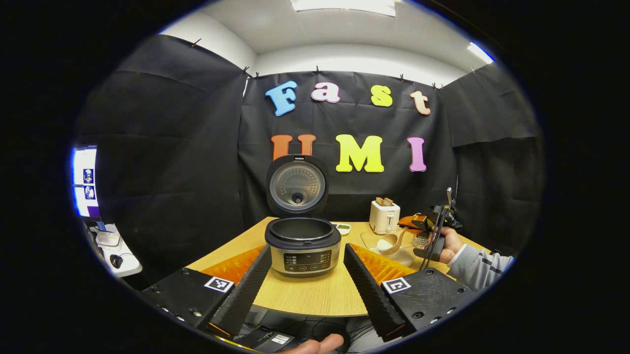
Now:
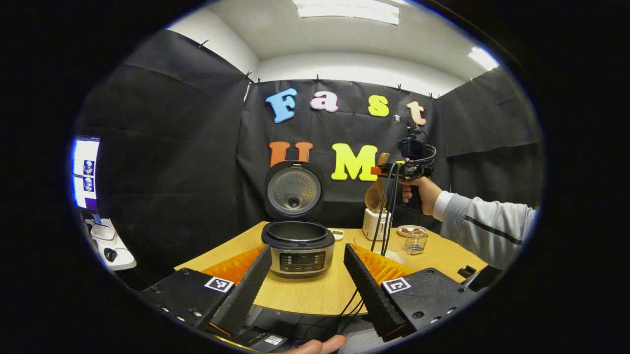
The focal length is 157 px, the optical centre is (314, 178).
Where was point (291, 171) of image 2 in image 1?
[294, 166]
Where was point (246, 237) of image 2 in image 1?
[250, 234]
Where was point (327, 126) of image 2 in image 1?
[330, 117]
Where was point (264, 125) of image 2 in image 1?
[264, 119]
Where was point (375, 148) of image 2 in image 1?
[380, 139]
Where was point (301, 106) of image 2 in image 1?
[302, 99]
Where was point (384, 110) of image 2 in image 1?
[388, 100]
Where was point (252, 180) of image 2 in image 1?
[255, 175]
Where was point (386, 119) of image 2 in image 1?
[390, 109]
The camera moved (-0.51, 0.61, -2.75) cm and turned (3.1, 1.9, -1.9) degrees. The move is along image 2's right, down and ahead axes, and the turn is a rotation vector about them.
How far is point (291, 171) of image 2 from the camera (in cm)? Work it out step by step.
In image 1: (294, 166)
Lens distortion: small
Corrected for the turn = (294, 166) rotated by (-3.1, -1.9, 1.9) degrees = (289, 174)
Shift in y = 174 − 171 = 3 px, too small to triangulate
Depth ≈ 54.6 cm
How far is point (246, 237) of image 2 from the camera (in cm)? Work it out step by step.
In image 1: (250, 234)
Lens distortion: too large to triangulate
Depth ≈ 65.7 cm
